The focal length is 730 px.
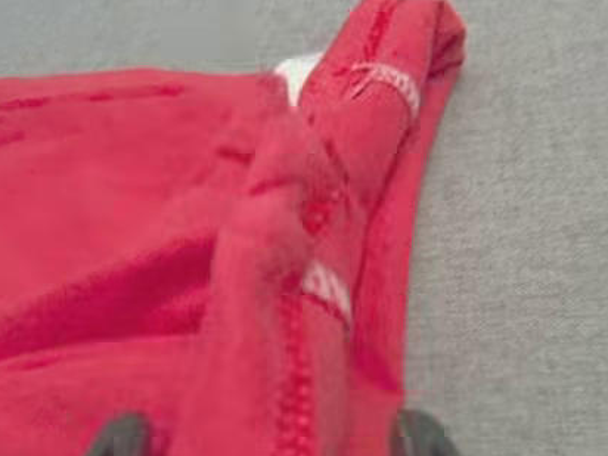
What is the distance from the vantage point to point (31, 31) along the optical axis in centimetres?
31.7

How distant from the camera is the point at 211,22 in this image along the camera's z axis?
284 mm

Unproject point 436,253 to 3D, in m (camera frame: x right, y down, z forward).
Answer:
(0.030, 0.006, 0.174)

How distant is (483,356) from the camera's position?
0.496ft

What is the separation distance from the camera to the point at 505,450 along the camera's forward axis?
13.5cm

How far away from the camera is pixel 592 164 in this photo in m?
0.19

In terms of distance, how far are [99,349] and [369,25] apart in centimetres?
11.7

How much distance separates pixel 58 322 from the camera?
14.6 centimetres

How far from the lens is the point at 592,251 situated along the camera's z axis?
0.17 m

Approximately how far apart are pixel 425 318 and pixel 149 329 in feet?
0.20

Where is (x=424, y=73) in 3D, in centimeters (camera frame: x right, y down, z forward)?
(2.9, -3.8, 19.6)

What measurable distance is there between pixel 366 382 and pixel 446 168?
0.239ft

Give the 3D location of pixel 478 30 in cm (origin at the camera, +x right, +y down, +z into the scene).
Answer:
(5.3, -6.0, 24.4)

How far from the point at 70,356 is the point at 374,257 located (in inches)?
2.68

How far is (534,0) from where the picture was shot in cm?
25.2

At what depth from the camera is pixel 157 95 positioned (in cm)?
22.7
